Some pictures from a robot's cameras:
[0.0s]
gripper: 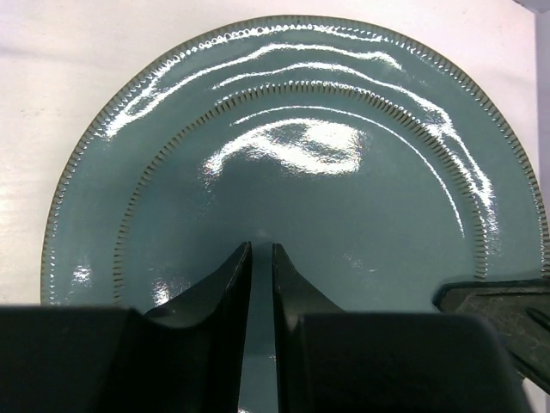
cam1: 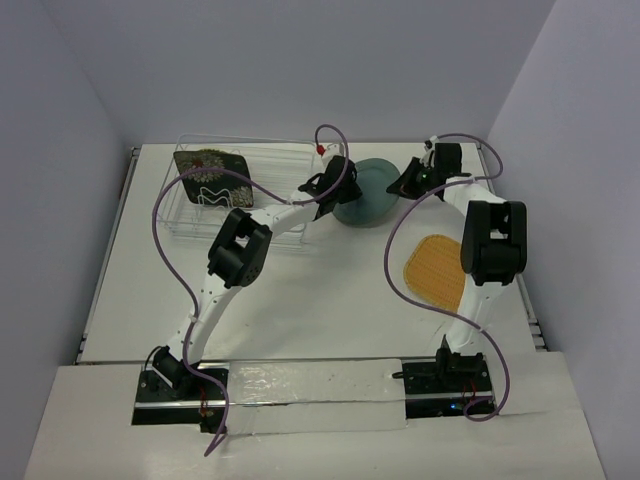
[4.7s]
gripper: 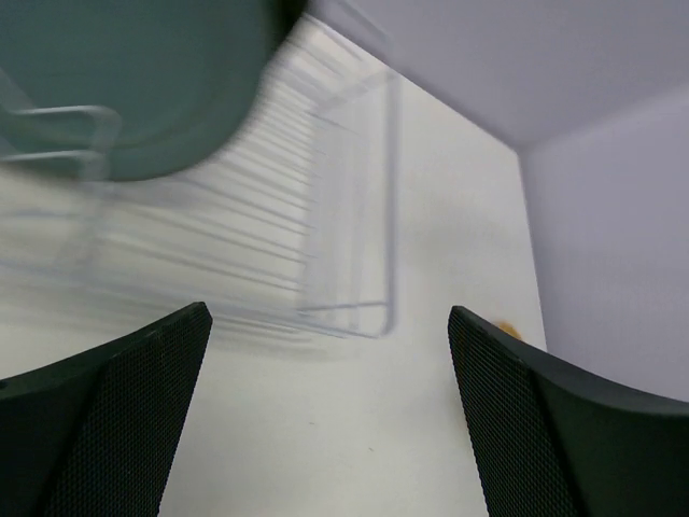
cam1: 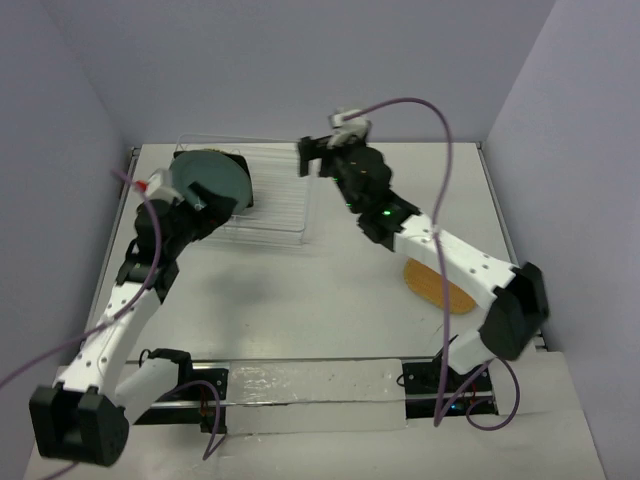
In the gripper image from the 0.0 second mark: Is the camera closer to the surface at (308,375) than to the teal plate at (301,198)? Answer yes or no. yes
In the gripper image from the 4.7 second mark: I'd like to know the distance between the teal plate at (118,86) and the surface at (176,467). Looks like 0.266 metres.
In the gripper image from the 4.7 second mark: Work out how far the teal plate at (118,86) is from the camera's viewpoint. Somewhere near 0.253 metres.
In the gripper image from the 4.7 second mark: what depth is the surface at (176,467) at Approximately 0.311 metres.
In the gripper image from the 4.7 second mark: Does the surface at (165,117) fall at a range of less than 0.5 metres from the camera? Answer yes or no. yes
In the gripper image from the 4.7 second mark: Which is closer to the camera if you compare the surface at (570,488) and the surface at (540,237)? The surface at (570,488), by the look of it.
